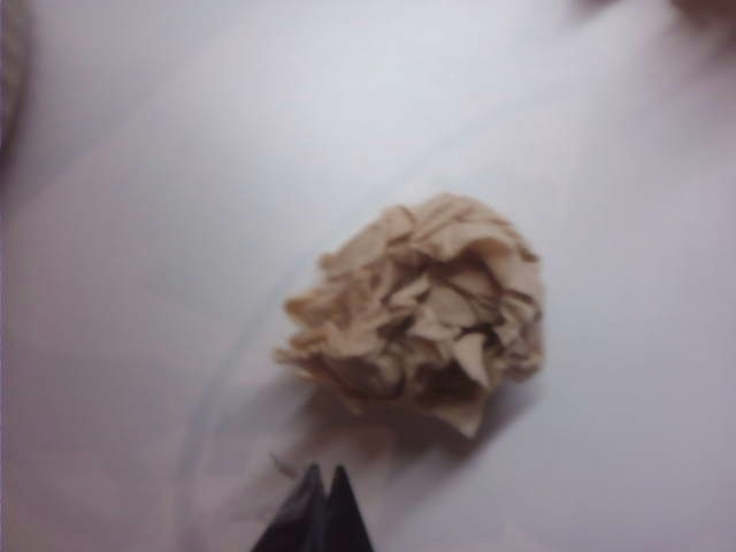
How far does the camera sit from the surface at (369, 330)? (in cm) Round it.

I'd estimate 11 cm.

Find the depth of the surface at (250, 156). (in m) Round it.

The depth is 0.15 m.

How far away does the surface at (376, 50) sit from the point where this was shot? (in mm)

Its depth is about 153 mm.

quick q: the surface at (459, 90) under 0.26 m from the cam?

Yes

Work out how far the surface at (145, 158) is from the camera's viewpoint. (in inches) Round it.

About 6 in.

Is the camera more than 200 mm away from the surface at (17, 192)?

No

